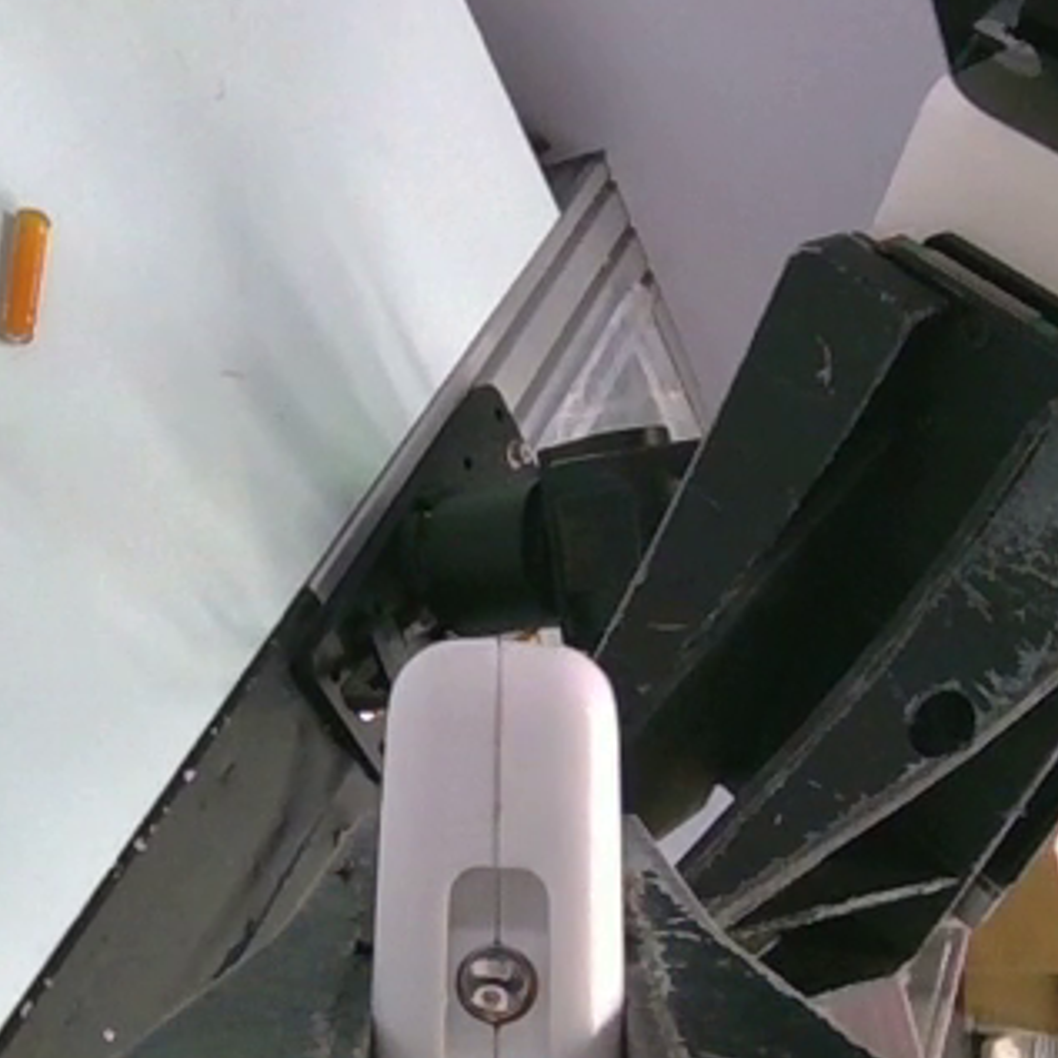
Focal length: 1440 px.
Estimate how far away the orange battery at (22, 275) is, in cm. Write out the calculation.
Physical span ≈ 4.5 cm
Opposite edges: (12, 342), (33, 207)
Span in the image = √((33 - 12)² + (342 - 207)²) = 137 px
Distance from the camera = focal length × physical span / span in the image = 1440 × 4.5 / 137 = 47.3 cm
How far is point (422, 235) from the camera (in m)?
0.655
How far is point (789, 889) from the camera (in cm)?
20.6
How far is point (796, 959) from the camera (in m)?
0.226
